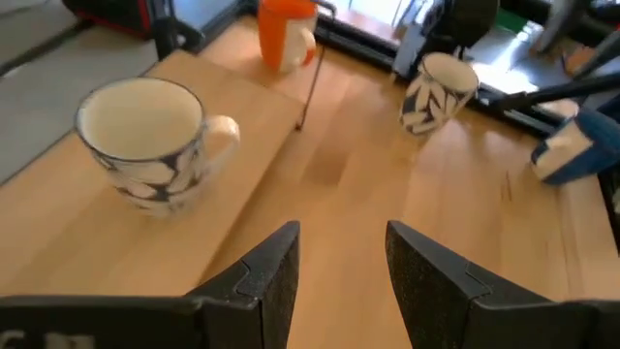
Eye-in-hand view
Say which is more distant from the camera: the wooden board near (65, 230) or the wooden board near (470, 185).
The wooden board near (470, 185)
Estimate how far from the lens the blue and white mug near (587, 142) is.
Approximately 43.2 cm
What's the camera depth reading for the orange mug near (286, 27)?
Approximately 43.8 cm
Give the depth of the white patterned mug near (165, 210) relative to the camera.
Approximately 28.0 cm
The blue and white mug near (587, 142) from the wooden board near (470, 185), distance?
Approximately 16.2 cm
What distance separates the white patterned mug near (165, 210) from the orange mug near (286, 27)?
Approximately 30.3 cm
